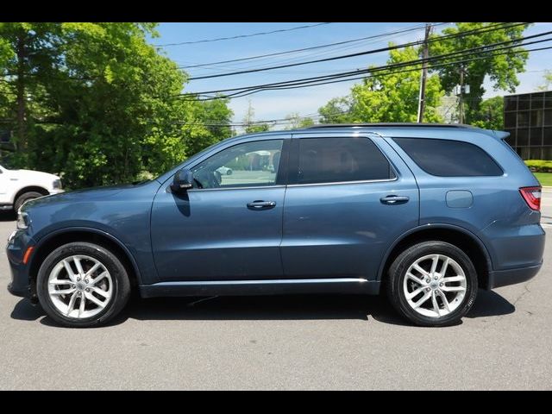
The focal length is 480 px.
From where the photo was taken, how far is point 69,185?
19797 mm

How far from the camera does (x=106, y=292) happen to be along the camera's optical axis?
14.1 ft

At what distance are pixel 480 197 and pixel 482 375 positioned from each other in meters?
1.61

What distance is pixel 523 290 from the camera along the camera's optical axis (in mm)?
5543

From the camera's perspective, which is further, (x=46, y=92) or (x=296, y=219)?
(x=46, y=92)

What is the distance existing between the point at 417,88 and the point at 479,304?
106 ft

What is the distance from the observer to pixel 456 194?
427 centimetres

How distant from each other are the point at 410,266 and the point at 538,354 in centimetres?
117

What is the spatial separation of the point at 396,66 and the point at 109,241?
17256 millimetres

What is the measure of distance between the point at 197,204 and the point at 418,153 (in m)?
2.06

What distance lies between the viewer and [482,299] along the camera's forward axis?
17.0 feet

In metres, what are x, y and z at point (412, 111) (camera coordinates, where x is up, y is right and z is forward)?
(6.95, 9.97, 35.19)

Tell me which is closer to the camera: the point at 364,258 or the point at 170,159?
the point at 364,258

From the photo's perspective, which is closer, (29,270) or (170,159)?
(29,270)

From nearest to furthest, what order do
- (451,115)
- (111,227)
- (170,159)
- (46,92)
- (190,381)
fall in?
(190,381)
(111,227)
(46,92)
(170,159)
(451,115)

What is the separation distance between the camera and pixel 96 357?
3664 mm

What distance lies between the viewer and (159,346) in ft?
12.8

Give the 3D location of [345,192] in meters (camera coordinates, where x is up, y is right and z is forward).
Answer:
(0.12, 0.61, 4.23)

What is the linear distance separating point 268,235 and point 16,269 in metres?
2.26

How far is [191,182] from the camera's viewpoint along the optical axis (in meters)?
4.16

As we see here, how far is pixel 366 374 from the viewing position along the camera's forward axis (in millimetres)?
3357

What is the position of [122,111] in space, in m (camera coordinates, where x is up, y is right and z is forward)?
(3.92, -6.30, 19.86)

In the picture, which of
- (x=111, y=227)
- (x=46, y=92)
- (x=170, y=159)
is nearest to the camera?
(x=111, y=227)
